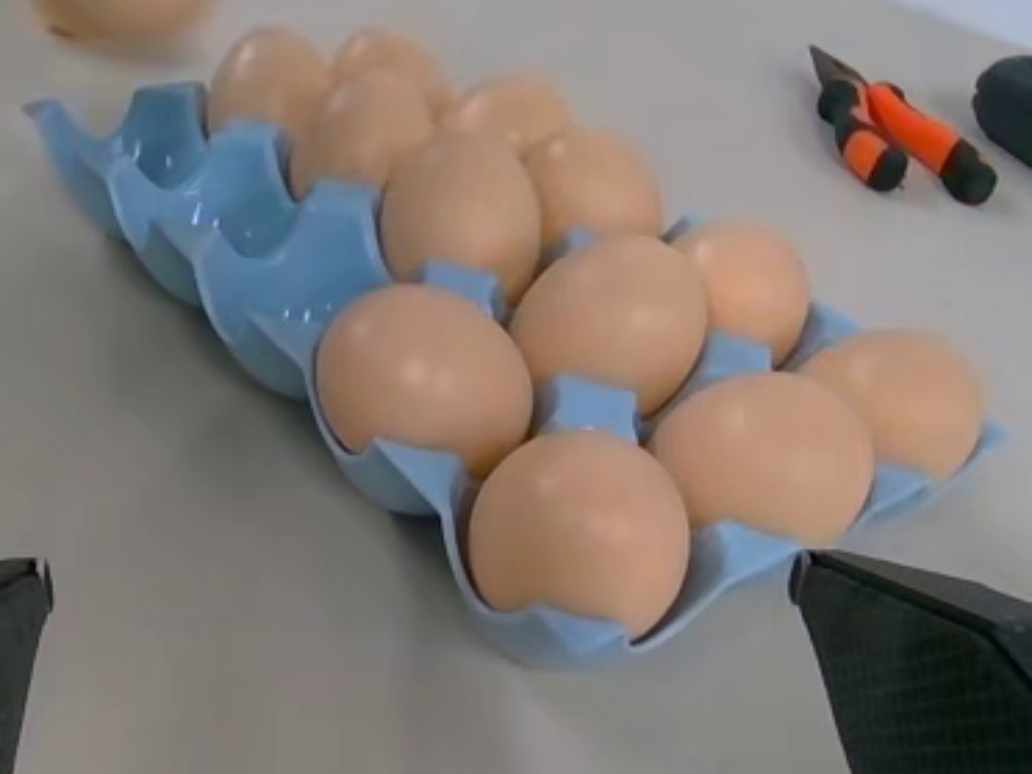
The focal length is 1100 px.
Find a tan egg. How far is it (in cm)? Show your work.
Pixel: (575, 522)
Opposite edges: (476, 506), (689, 548)
Apparent size = √((689 − 476)² + (548 − 506)²) = 217 px
Actual size ≈ 3.9 cm
Distance = focal length × actual size ÷ apparent size = 1100 × 3.9 ÷ 217 = 19.8 cm
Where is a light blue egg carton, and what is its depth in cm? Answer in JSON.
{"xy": [201, 253], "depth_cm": 25.0}
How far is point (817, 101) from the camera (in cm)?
50.2
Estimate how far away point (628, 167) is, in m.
0.293
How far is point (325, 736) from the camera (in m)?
0.197
